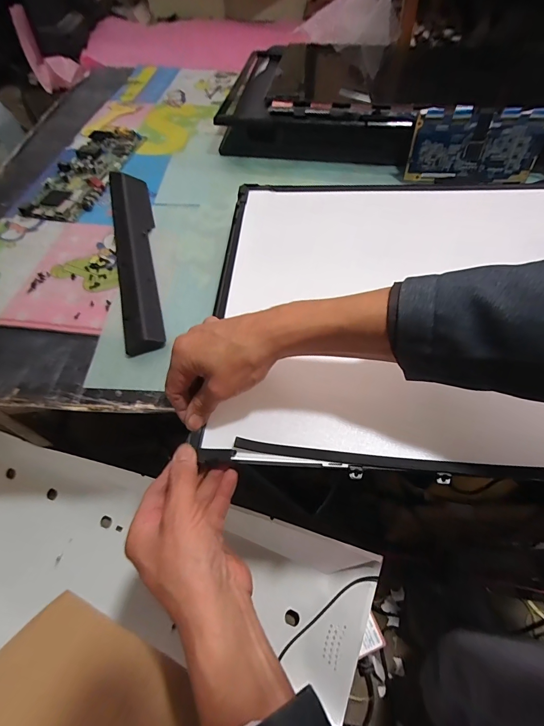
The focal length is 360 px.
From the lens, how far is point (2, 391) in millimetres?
400

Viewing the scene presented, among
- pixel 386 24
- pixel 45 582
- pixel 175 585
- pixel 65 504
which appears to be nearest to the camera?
pixel 175 585

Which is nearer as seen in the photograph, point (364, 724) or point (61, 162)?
point (364, 724)

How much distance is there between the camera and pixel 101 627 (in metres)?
0.321

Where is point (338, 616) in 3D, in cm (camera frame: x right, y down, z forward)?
(9.2, 34.8, 48.8)

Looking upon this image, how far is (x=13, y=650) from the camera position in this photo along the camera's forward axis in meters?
0.294

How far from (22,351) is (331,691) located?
0.575 meters

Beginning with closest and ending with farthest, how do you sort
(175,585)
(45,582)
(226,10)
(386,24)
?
(175,585)
(45,582)
(386,24)
(226,10)

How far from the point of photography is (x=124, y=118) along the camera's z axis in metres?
0.727

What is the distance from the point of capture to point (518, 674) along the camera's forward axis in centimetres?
25.8

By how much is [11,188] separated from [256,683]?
771 mm

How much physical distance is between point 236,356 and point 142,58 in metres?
1.370

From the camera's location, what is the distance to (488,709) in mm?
291

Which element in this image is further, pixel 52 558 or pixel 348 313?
pixel 52 558

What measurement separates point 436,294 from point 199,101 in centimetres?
83.1

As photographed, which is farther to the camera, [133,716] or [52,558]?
[52,558]

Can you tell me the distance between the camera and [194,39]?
1.172 m

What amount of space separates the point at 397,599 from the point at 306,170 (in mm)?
718

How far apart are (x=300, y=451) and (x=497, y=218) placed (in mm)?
478

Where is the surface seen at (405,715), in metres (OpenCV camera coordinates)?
(0.172, 0.455, 0.459)

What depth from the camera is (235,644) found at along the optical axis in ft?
0.733

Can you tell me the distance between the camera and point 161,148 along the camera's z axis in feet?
2.280

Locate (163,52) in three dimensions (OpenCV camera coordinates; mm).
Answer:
(-354, -1013, 1159)
